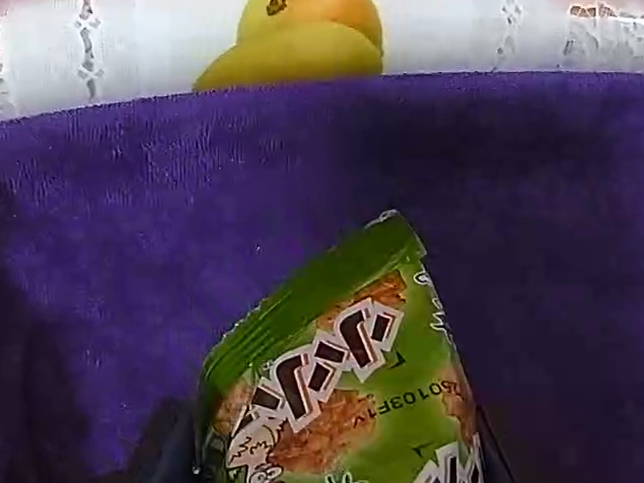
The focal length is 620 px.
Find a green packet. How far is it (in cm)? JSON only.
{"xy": [342, 430], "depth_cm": 9.5}
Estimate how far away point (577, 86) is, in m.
0.197
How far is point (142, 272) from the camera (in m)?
0.167
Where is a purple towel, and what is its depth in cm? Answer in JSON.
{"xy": [545, 207], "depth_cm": 20.4}
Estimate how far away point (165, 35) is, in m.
0.151
